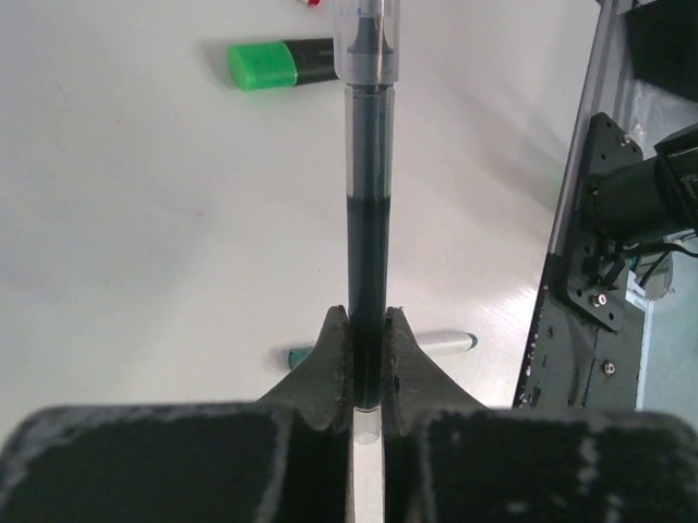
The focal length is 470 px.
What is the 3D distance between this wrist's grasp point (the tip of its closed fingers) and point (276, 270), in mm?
117

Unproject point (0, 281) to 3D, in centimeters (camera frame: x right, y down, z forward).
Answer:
(-14.3, 0.8, 20.0)

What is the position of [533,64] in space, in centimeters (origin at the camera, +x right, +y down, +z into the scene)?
(16.4, -17.5, 40.6)

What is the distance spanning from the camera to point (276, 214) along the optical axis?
0.263m

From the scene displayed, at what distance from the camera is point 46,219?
213mm

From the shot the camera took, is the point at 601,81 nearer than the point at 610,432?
No

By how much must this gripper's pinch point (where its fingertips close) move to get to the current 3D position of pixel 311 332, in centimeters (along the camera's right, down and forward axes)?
(-2.7, 2.0, 10.7)

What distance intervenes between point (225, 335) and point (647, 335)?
35.7cm

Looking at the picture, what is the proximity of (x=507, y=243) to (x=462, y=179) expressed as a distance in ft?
0.191

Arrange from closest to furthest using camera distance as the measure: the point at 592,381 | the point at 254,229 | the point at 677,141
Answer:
the point at 254,229, the point at 677,141, the point at 592,381

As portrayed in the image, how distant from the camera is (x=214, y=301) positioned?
0.237 meters

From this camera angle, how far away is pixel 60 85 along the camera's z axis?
22.7 centimetres

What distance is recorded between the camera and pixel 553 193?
1.244ft

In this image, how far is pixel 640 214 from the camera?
1.125 ft

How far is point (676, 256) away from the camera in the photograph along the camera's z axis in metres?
0.441

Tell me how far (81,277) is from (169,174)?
0.064 meters

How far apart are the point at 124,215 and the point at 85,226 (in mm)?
17

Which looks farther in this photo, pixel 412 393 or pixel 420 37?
pixel 420 37

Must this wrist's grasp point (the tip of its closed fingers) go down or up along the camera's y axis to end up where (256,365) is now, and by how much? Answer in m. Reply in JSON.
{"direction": "down", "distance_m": 0.034}

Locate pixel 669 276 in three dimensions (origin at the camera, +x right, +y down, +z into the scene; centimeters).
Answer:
(30.5, 1.4, 42.5)

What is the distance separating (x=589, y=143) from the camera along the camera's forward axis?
40.7 centimetres

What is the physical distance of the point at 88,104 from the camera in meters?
0.231

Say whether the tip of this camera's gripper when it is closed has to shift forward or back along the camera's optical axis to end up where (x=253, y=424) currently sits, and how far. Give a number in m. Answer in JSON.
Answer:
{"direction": "back", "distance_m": 0.115}

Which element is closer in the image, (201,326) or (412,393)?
(412,393)

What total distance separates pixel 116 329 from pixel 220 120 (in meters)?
0.121

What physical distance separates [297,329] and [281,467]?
22.3 centimetres

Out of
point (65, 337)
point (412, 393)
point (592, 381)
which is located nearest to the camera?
point (412, 393)
